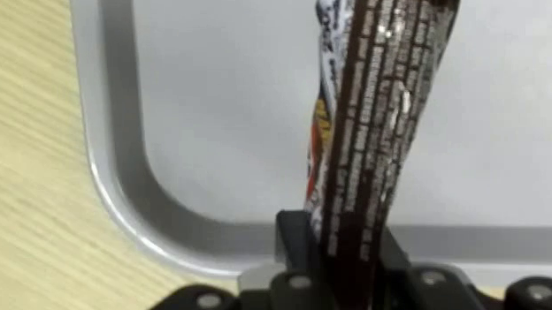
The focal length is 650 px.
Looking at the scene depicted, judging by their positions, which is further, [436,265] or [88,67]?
[88,67]

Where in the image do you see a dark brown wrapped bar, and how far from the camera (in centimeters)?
(389, 67), 13.6 centimeters

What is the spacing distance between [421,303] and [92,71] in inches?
6.64

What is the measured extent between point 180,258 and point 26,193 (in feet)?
0.255

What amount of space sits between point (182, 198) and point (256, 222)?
0.109 ft

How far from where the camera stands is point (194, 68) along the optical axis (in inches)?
10.18

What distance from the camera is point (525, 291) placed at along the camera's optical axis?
126mm

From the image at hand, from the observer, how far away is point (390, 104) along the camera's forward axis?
0.138m

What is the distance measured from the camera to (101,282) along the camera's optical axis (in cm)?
29.3

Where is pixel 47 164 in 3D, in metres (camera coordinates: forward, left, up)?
(0.275, 0.101, -0.004)

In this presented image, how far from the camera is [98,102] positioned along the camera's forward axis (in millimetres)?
248

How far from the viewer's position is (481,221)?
27.6cm

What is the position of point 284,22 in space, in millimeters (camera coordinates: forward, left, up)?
(252, -3, 51)

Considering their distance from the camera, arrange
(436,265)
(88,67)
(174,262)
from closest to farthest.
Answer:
(436,265) → (88,67) → (174,262)

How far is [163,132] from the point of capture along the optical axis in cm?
26.7

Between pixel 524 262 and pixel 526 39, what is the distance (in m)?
0.088

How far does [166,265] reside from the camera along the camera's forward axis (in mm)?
270

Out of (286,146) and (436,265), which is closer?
(436,265)
